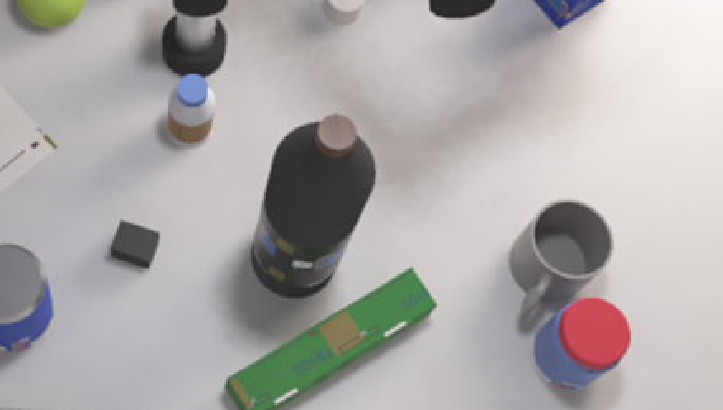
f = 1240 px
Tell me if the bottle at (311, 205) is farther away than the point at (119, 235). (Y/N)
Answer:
N
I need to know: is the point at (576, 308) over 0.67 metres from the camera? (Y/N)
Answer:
Y
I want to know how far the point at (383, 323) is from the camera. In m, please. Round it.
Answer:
1.2 metres
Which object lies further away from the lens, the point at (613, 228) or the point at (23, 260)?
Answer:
the point at (613, 228)
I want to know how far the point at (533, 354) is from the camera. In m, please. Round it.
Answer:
1.3 metres
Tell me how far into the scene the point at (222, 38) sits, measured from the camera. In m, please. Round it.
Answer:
1.3 metres
